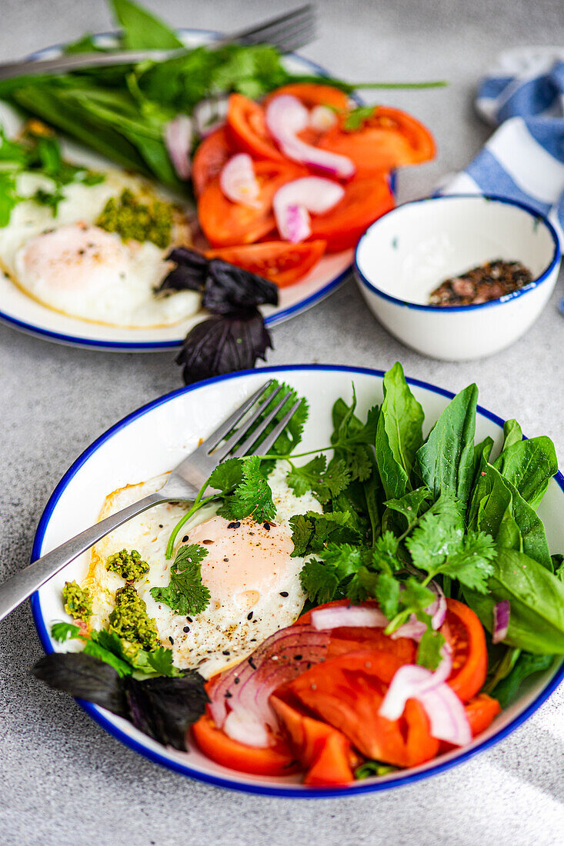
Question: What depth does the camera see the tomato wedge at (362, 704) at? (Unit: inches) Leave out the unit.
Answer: 16.8

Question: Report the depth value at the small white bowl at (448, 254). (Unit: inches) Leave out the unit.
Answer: 26.2

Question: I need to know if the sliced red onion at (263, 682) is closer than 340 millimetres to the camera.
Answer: no

